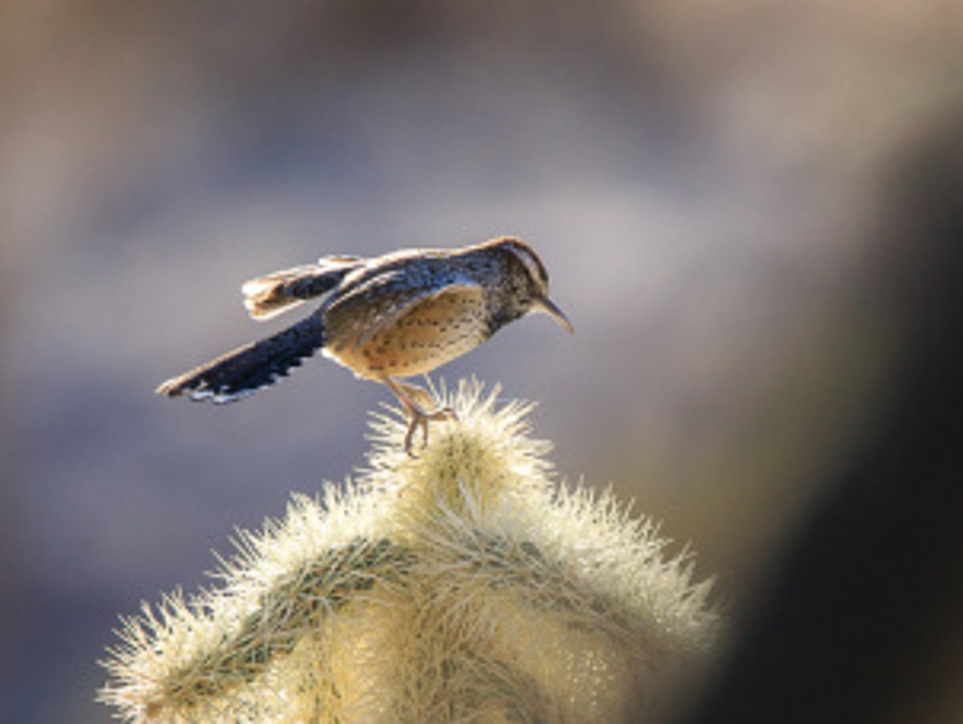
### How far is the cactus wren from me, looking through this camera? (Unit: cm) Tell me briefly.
Its depth is about 84.5 centimetres.

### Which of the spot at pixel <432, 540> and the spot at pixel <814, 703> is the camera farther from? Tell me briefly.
I think the spot at pixel <432, 540>.

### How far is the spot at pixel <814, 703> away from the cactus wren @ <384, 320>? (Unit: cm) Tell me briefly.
I get 47.0 centimetres.

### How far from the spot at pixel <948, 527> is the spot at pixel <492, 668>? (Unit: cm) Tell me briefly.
Estimated: 36.8 centimetres.

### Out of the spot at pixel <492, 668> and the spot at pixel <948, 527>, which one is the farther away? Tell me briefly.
I'd go with the spot at pixel <492, 668>.

